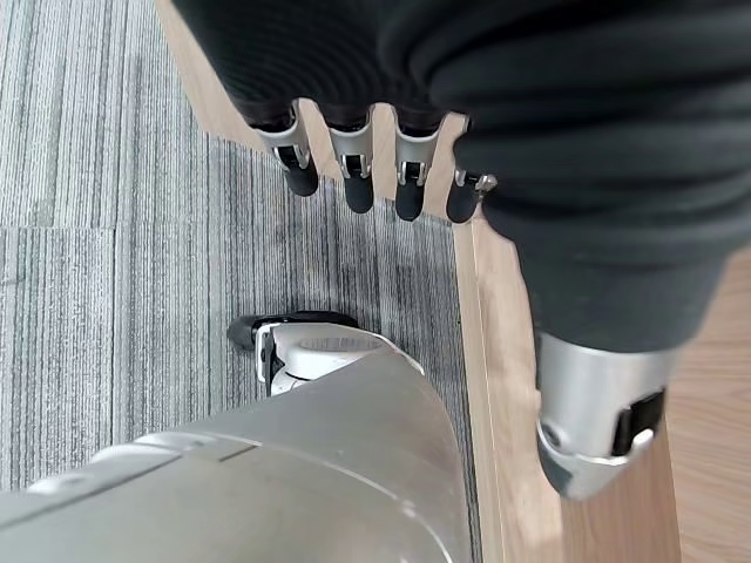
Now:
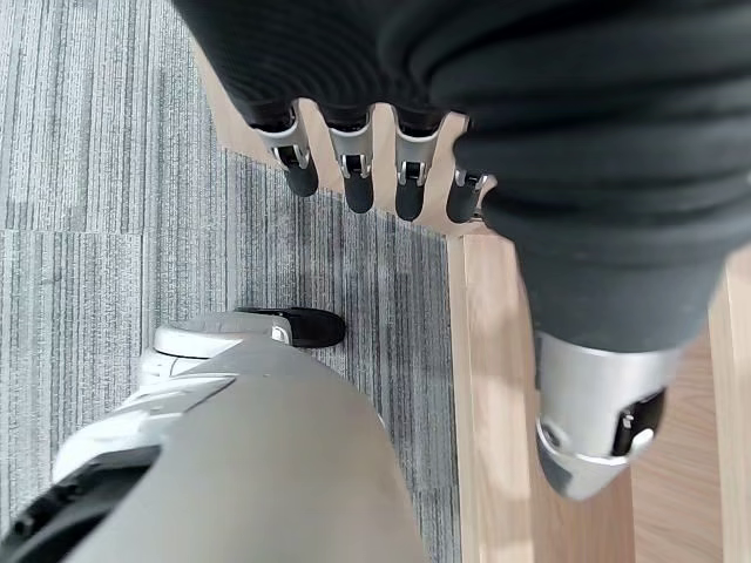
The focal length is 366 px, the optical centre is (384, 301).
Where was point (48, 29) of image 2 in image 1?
[20, 18]
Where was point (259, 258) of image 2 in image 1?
[245, 252]
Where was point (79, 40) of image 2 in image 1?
[51, 28]
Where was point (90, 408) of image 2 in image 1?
[56, 423]
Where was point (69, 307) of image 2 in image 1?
[33, 310]
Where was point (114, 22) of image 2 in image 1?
[89, 9]
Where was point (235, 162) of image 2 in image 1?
[217, 149]
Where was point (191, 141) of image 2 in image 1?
[170, 128]
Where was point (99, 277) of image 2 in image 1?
[66, 276]
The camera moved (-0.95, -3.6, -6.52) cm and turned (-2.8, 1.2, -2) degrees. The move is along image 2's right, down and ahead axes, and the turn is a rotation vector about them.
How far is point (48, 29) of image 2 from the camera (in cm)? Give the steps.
Same point in image 1: (20, 18)
Lens distortion: too large to triangulate
Estimated depth ≈ 53.9 cm
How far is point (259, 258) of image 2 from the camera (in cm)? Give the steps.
Same point in image 1: (245, 252)
Lens distortion: small
With the camera's turn undone = (245, 252) rotated by (2.8, -1.2, 2) degrees = (237, 228)
Parallax in y = 228 − 258 = -30 px
Pixels from centre = 228 − 301 = -73 px
Depth = (focal length × move down − pixels from centre × move ahead) / parallax = (366 × (-3.6) − (-73) × (-6.52)) / (-30) = (-1317.6 − 475.96) / (-30) = -1793.56 / (-30) = 59.8 cm
